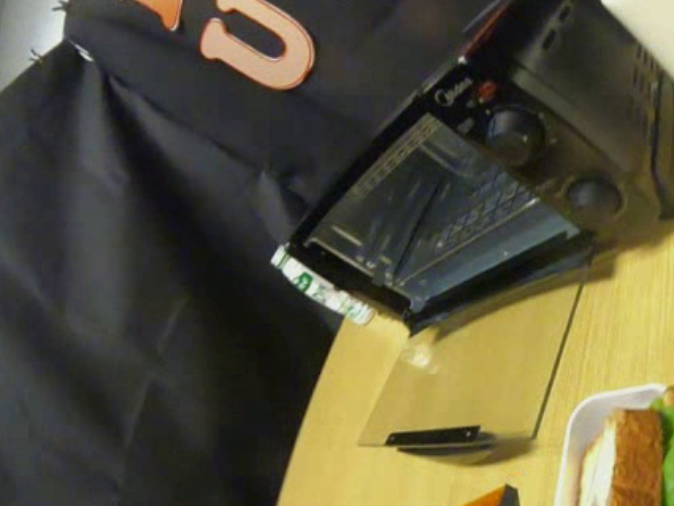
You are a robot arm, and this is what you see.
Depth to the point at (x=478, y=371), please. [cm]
41.9 cm
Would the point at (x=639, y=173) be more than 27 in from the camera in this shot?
no
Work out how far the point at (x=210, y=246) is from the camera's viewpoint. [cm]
123.8 cm
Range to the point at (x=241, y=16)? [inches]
36.0 in
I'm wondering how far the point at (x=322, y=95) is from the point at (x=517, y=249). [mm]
707 mm
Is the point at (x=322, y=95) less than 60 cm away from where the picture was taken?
no
